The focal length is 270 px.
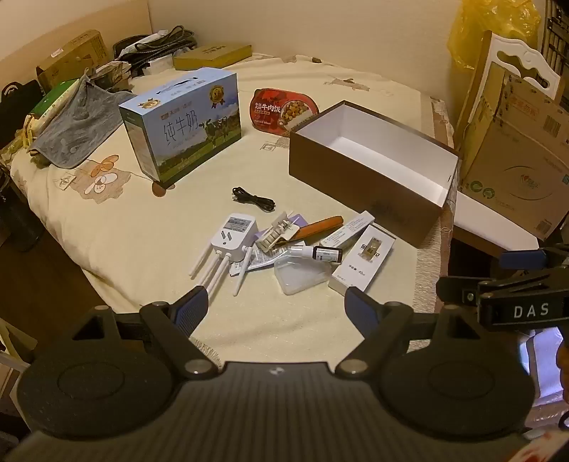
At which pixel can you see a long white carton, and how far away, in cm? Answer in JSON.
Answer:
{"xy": [363, 259], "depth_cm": 42.7}

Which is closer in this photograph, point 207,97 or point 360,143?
point 207,97

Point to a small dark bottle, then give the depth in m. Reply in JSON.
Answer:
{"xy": [325, 254], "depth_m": 0.416}

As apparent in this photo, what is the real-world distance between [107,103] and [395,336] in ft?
4.111

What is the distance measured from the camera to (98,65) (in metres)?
1.071

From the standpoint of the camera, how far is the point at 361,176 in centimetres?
47.7

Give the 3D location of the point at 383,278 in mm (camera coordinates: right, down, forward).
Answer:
(192, 94, 443)

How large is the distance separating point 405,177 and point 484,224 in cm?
29.9

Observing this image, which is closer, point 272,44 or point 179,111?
point 179,111

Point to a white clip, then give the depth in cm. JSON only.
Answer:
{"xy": [277, 231], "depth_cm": 44.4}

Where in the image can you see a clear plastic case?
[299, 274]

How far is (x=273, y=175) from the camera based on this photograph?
2.031 ft

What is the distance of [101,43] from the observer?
1.013 m

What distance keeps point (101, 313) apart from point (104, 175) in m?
0.728

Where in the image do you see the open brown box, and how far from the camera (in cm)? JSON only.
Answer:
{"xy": [356, 174], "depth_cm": 48.3}

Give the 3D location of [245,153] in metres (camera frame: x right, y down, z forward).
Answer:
(-0.081, -0.191, 0.677)

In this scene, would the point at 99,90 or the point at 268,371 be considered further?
the point at 99,90

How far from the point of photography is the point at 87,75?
888mm

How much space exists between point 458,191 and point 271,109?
614 mm

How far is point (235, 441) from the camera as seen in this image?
0.124 ft

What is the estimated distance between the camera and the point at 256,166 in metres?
0.640

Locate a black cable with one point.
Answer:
(253,201)

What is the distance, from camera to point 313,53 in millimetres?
1181
